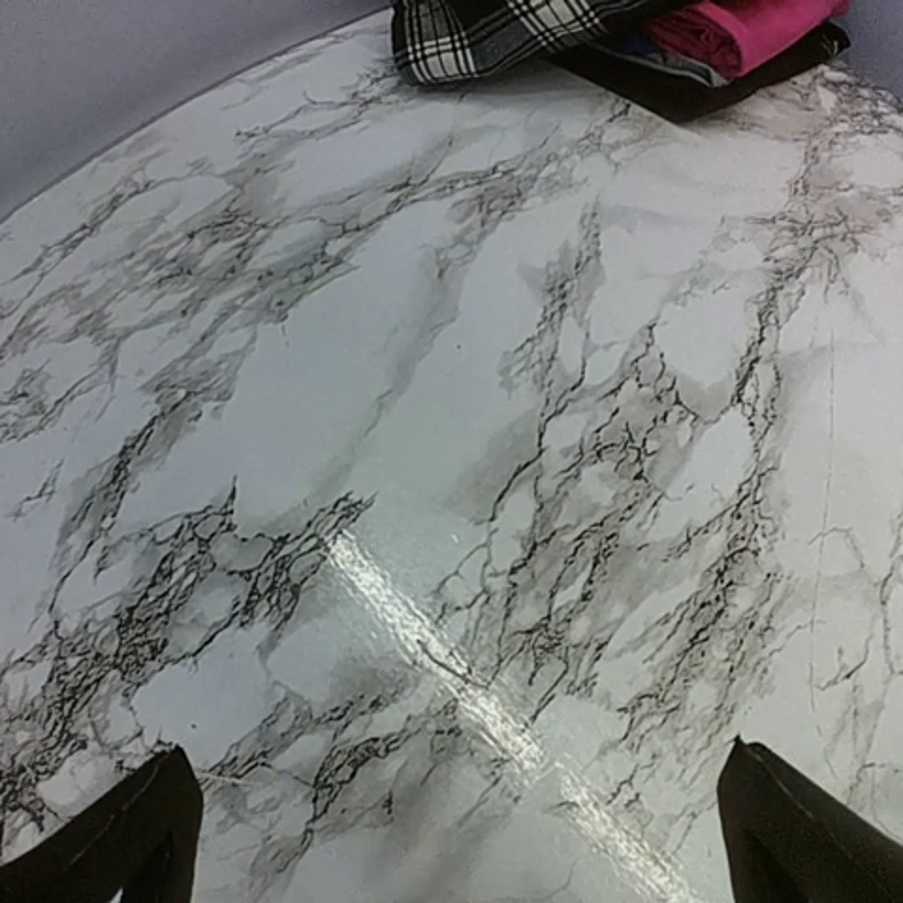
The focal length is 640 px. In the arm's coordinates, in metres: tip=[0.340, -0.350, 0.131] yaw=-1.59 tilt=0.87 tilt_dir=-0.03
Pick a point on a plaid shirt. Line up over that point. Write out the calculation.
Plaid shirt: at (444, 38)
Going straight down, the gripper lands at: (457, 769)
Offset right in the picture ≈ -0.002 m
Offset up in the picture ≈ 0.378 m
Picture right, in the arm's axes = (cos(yaw), sin(yaw)) = (cos(-1.59), sin(-1.59)) = (-0.019, -1.000)
Picture up, in the arm's axes = (-sin(yaw), cos(yaw)) = (1.000, -0.019)
Move = offset right × picture right + offset up × picture up = -0.002 × (-0.019, -1.000) + 0.378 × (1.000, -0.019) = (0.378, -0.005) m
Goal = tip + move = (0.340, -0.350) + (0.378, -0.005) = (0.718, -0.355) m
Distance to move = √(0.378² + (-0.005)²) = 0.378 m
Lined up to begin with (within 0.02 m)? 0.378 ≥ 0.02, so no
